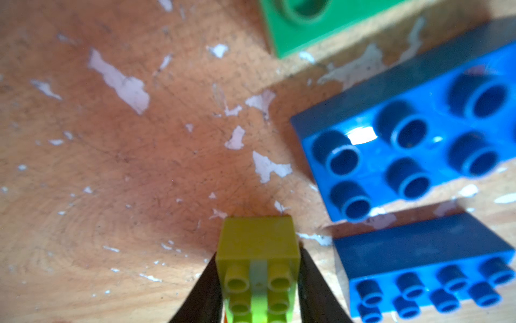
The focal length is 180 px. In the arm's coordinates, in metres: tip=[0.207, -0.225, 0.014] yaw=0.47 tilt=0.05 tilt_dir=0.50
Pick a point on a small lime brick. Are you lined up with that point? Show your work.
Small lime brick: at (257, 240)
Where the gripper would land: (260, 259)
Gap right in the picture ≈ -0.002 m
Gap up in the picture ≈ 0.026 m
Picture right, in the arm's axes = (cos(yaw), sin(yaw)) = (cos(0.47), sin(0.47)) = (0.892, 0.453)
Picture up, in the arm's axes = (-sin(yaw), cos(yaw)) = (-0.453, 0.892)
Move = gap right * picture right + gap up * picture up = -0.002 * (0.892, 0.453) + 0.026 * (-0.453, 0.892) = (-0.014, 0.022) m
Target = tip + move = (0.207, -0.225) + (-0.014, 0.022) = (0.193, -0.203) m
Length of the move = sqrt((-0.014)^2 + 0.022^2) = 0.026 m
Lined up (within 0.02 m)? 0.026 >= 0.02, so no
